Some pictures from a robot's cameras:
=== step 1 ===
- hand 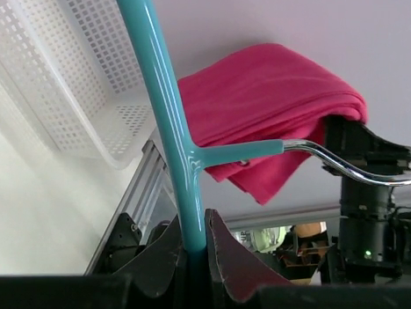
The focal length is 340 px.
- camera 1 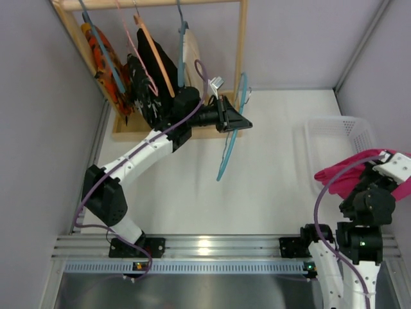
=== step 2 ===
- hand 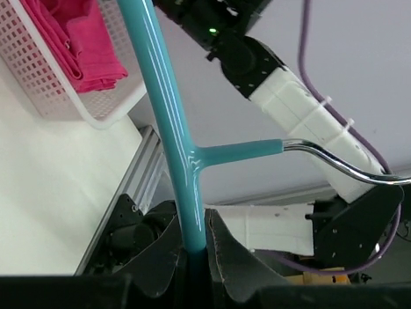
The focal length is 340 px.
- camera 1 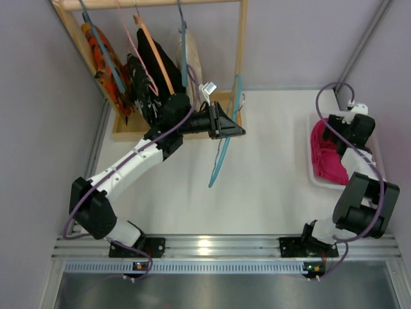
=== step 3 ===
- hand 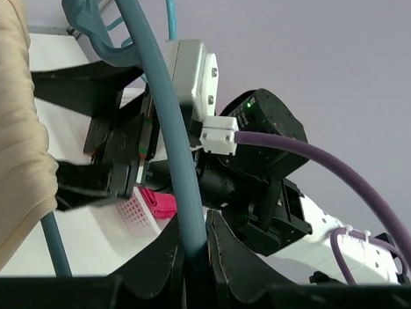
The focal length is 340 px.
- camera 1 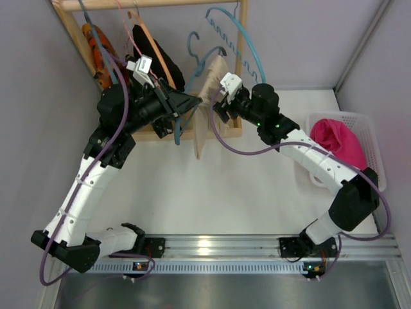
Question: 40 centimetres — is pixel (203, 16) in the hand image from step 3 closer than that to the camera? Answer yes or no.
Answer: No

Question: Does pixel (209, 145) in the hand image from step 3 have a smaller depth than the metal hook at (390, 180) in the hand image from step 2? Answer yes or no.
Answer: Yes

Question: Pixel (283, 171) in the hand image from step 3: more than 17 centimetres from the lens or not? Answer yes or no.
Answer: Yes

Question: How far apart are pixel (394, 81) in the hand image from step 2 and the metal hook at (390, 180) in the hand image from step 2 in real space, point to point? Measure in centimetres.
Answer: ~32 centimetres

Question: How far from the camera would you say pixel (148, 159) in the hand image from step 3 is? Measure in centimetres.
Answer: ~24 centimetres

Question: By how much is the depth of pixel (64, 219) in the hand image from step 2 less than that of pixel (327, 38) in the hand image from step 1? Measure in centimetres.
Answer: 8 centimetres

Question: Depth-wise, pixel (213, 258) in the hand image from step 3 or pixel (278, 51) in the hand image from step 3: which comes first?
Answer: Pixel (213, 258) in the hand image from step 3

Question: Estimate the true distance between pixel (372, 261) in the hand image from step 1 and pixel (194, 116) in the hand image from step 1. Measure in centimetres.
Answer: ~30 centimetres

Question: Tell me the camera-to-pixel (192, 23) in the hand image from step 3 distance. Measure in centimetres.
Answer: ~83 centimetres

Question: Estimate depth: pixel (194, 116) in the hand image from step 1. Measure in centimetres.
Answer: ~49 centimetres

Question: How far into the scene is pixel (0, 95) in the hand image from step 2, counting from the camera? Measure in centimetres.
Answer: ~46 centimetres

